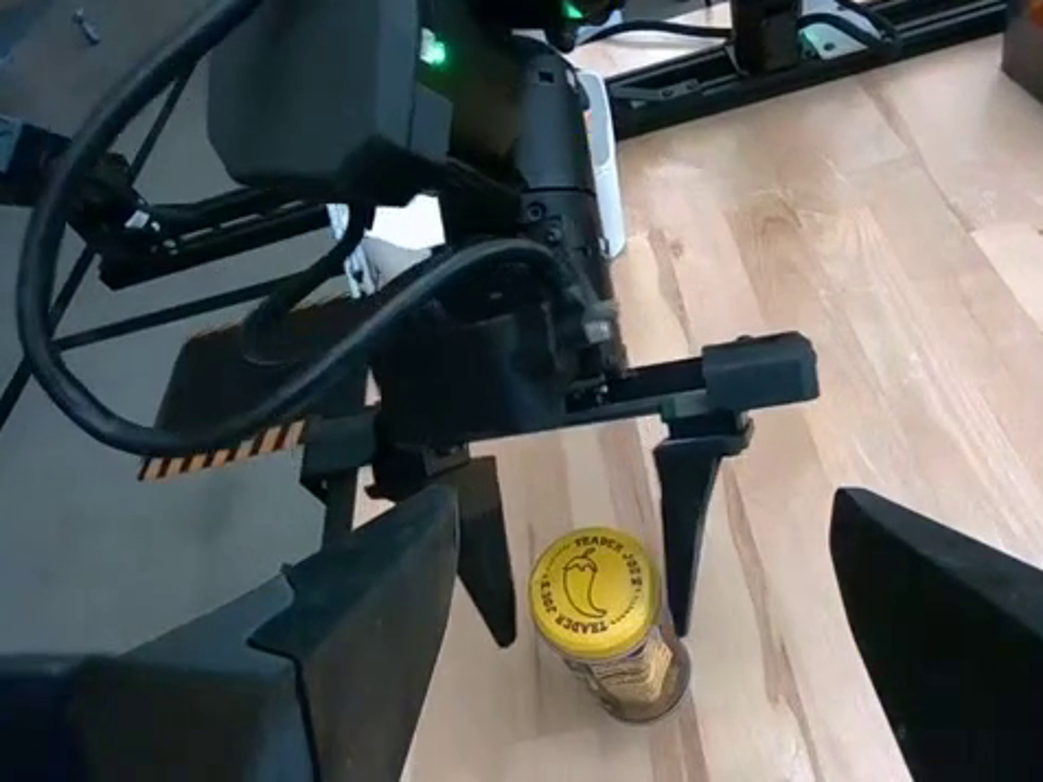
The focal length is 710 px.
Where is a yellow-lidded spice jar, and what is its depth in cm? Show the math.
Position in the image: (597, 588)
Endpoints: (553, 648), (662, 607)
Size in the image = √((662 − 553)² + (648 − 607)²) = 116 px
Real size ≈ 4.1 cm
Depth = focal length × real size ÷ size in the image = 710 × 4.1 ÷ 116 = 25.1 cm
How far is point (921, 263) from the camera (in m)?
0.450
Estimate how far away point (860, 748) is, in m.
0.300
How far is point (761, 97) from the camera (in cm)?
59.7
